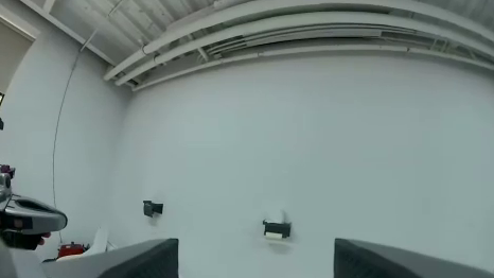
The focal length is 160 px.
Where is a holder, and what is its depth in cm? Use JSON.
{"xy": [278, 229], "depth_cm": 91.8}
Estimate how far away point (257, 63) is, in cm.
133.7
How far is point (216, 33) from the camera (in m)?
1.116
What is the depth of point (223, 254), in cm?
104.3
